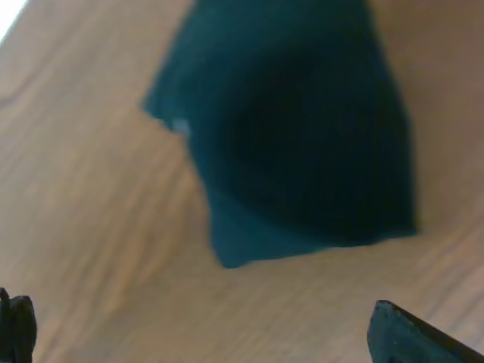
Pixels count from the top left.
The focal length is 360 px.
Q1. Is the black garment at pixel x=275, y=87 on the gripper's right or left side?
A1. right

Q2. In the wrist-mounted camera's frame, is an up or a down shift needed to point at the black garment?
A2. up

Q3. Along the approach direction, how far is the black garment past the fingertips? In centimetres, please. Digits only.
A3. 14.9

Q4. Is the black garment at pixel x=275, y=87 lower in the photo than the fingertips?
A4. no

